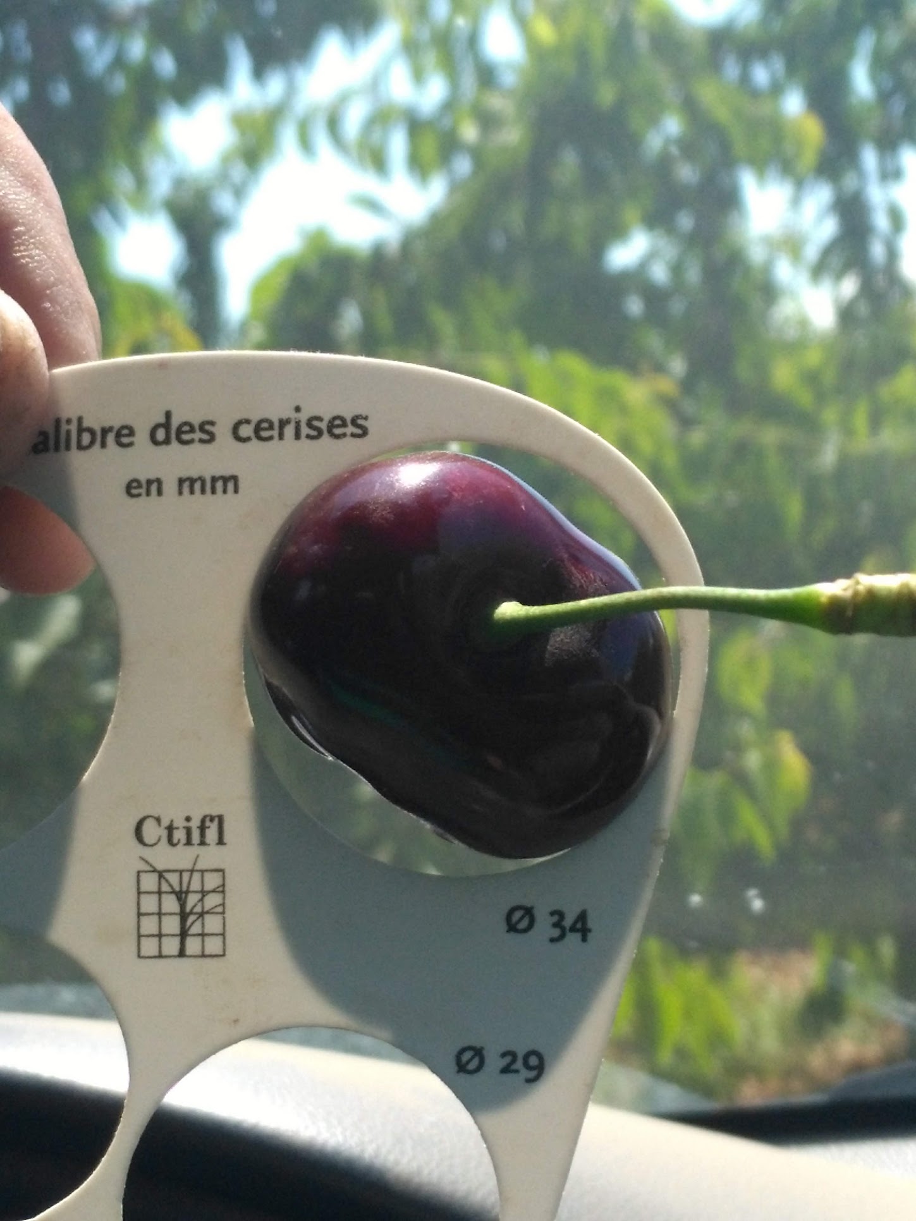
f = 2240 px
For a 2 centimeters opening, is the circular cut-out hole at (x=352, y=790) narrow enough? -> No
